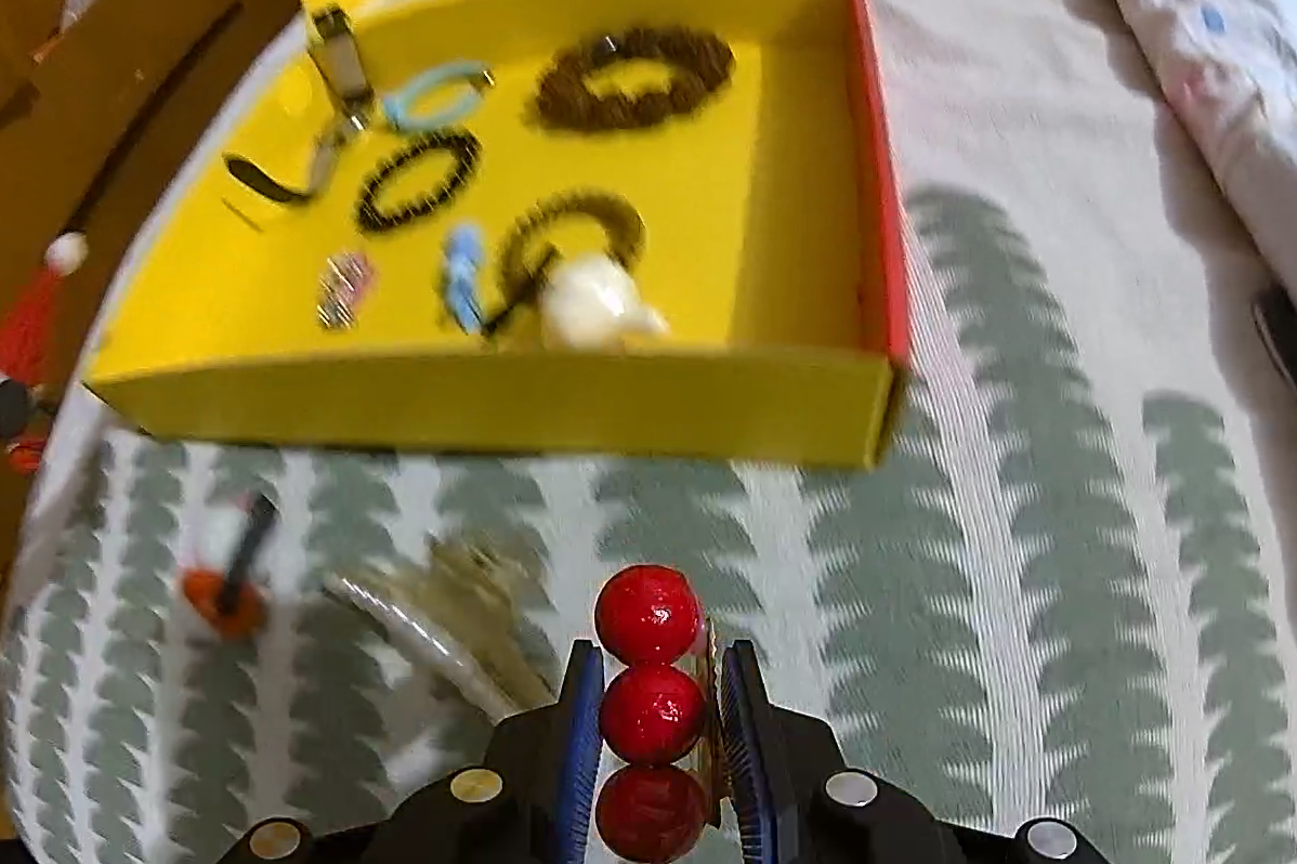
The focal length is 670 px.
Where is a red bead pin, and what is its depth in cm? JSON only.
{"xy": [653, 716], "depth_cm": 10.8}
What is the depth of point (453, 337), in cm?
23.8
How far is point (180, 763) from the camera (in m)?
0.21
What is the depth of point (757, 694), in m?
0.10
